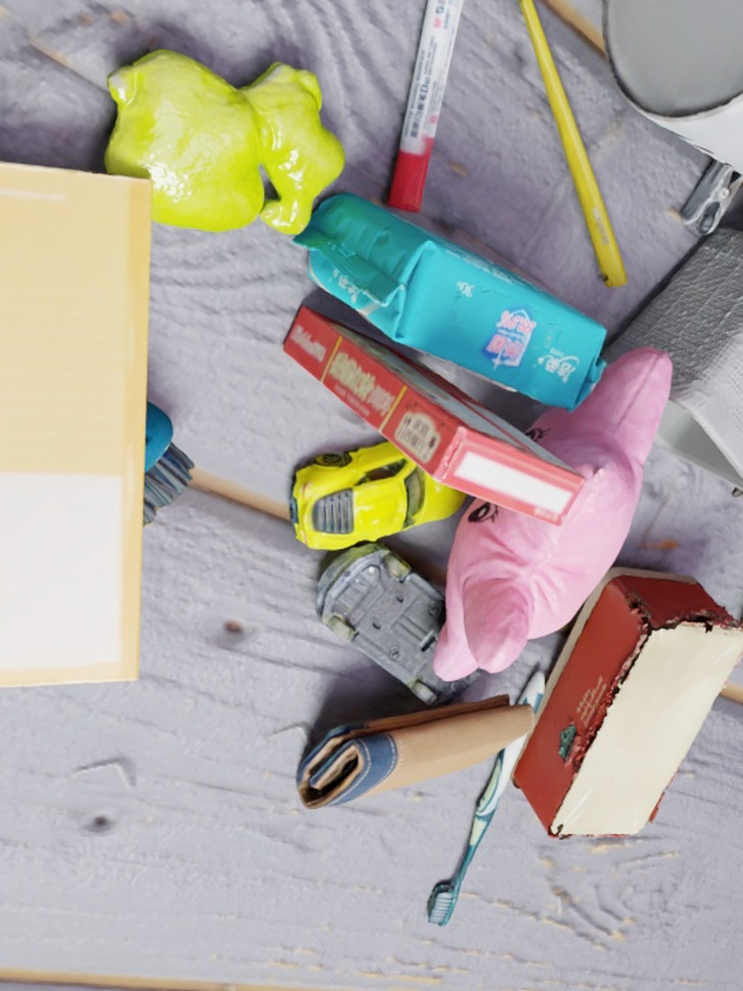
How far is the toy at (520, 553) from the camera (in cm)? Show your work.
Edge pixels: (671, 361), (436, 675)
Real size across the line of sight ≈ 19.4 cm
Apparent size = √((671 − 436)² + (675 − 361)²) = 392 px
Focal length ≈ 1260 px
Distance from the camera = focal length × real size ÷ apparent size = 1260 × 19.4 ÷ 392 = 62.4 cm
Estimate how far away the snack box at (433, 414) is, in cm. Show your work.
Edge pixels: (289, 326), (565, 514)
Real size across the line of sight ≈ 15.0 cm
Apparent size = √((565 − 289)² + (514 − 326)²) = 334 px
Distance from the camera = focal length × real size ÷ apparent size = 1260 × 15.0 ÷ 334 = 56.6 cm
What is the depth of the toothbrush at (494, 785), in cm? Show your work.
Edge pixels: (542, 673), (433, 924)
Real size across the line of sight ≈ 17.4 cm
Apparent size = √((542 − 433)² + (924 − 673)²) = 274 px
Distance from the camera = focal length × real size ÷ apparent size = 1260 × 17.4 ÷ 274 = 80.0 cm
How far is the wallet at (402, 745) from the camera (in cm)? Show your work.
Edge pixels: (298, 779), (534, 713)
Real size across the line of sight ≈ 13.8 cm
Apparent size = √((534 − 298)² + (779 − 713)²) = 245 px
Distance from the camera = focal length × real size ÷ apparent size = 1260 × 13.8 ÷ 245 = 71.0 cm
